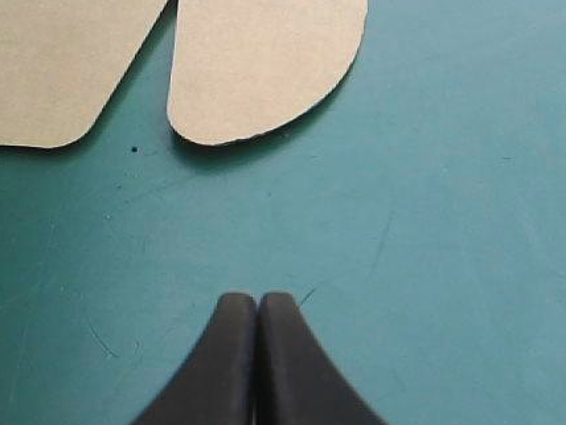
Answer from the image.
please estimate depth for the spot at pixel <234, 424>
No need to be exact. Roughly 3 inches.
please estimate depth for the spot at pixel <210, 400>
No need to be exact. Roughly 3 inches.
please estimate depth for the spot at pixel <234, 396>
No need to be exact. Roughly 3 inches.
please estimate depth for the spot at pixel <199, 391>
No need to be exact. Roughly 3 inches.
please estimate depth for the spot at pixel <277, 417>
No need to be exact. Roughly 3 inches.
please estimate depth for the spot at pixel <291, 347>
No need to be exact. Roughly 4 inches.
